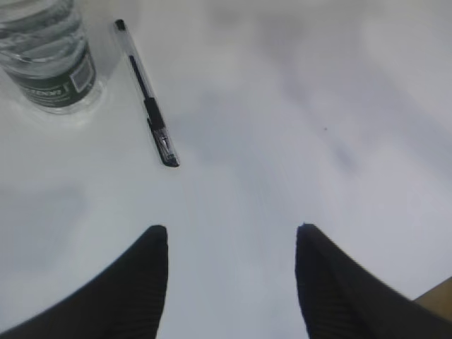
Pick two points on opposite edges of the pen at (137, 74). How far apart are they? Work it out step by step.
Real span: about 15.0 cm
Endpoints: (117, 20), (172, 166)
Apparent span = sqrt((172 - 117)^2 + (166 - 20)^2) = 156 px
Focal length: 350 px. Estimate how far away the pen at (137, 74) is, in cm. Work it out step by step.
Depth = focal length * real span / apparent span = 350 * 15.0 / 156 = 33.7 cm
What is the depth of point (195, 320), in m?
0.287
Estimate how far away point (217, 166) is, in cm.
32.1
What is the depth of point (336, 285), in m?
0.082
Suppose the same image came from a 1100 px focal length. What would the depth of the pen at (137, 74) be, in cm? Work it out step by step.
Depth = focal length * real span / apparent span = 1100 * 15.0 / 156 = 105.8 cm
